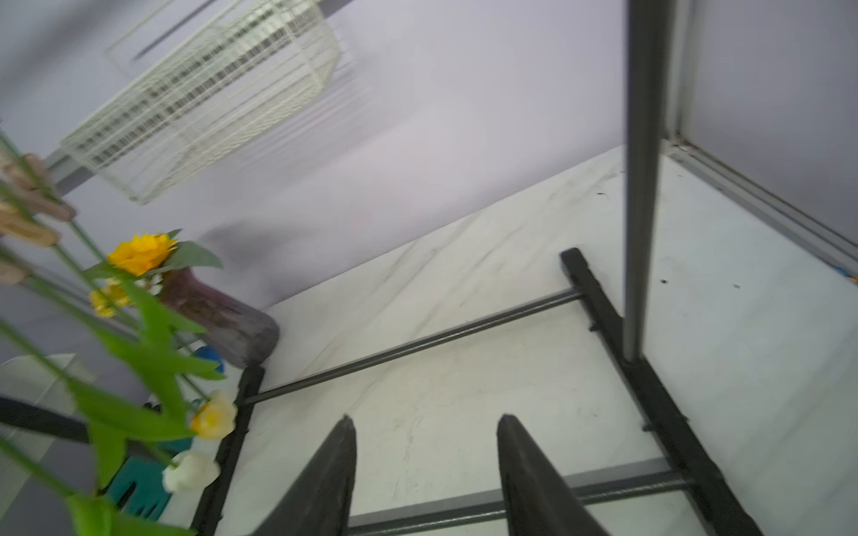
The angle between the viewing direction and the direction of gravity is 48 deg.
